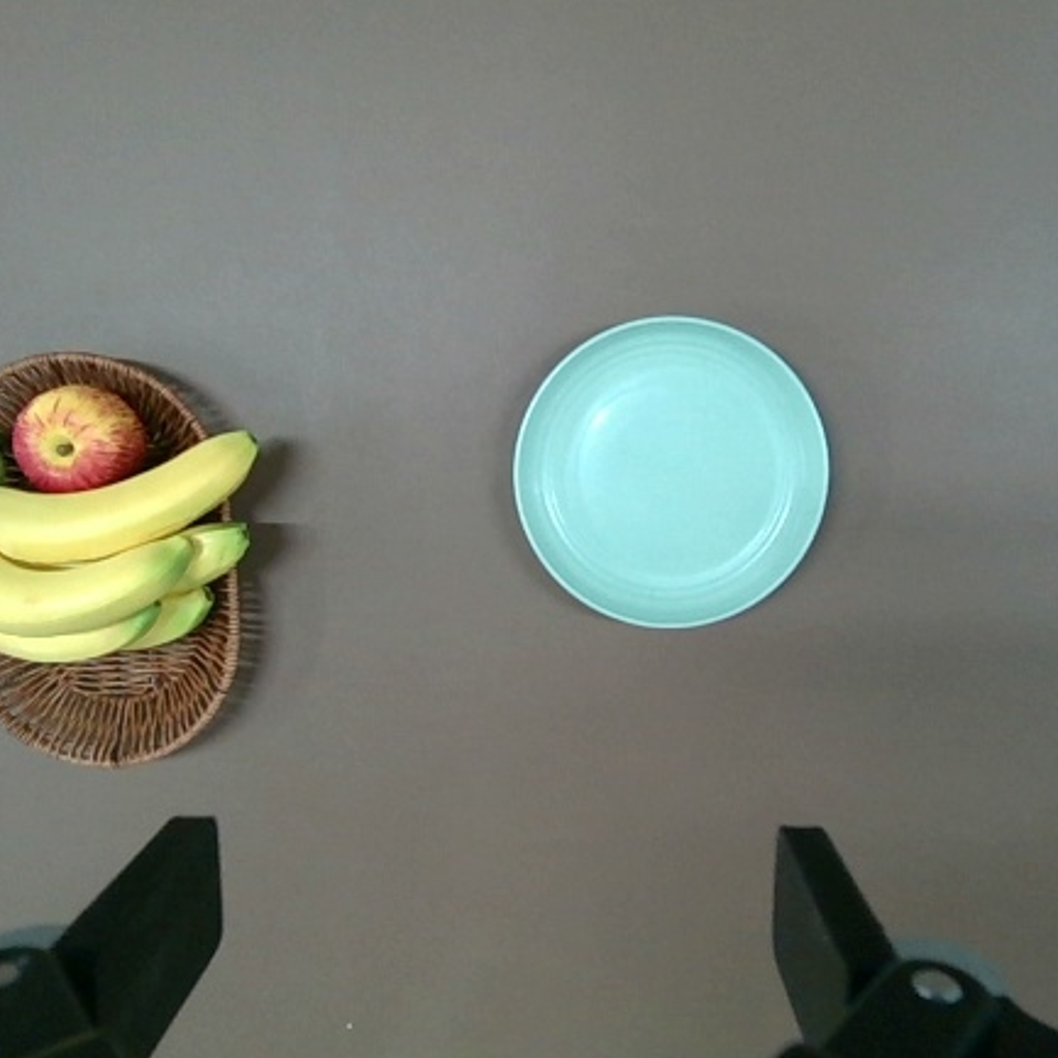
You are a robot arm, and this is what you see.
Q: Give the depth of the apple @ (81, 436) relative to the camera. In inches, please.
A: It's roughly 22.7 inches from the lens.
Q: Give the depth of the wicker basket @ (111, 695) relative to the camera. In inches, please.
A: It's roughly 26.2 inches from the lens.
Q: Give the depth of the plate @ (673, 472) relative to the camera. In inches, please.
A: It's roughly 24.6 inches from the lens.
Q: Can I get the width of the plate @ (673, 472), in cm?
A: Just about 20.0 centimeters.
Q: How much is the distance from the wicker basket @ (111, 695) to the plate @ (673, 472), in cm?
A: Close to 42.3 centimeters.
